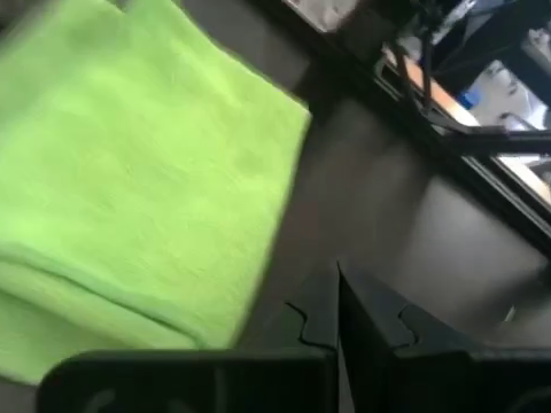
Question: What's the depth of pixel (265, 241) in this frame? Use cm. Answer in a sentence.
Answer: The depth of pixel (265, 241) is 20.7 cm.

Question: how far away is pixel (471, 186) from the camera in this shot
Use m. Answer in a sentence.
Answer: The camera sees pixel (471, 186) at a depth of 0.377 m.

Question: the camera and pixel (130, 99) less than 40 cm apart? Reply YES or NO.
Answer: YES.

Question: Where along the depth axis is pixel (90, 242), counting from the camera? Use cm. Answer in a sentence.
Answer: Looking through the camera, pixel (90, 242) is about 16.0 cm away.

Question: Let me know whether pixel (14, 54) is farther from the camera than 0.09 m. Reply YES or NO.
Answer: YES.

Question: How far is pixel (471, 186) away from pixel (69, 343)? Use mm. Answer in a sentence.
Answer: The distance separating pixel (471, 186) and pixel (69, 343) is roughly 375 mm.

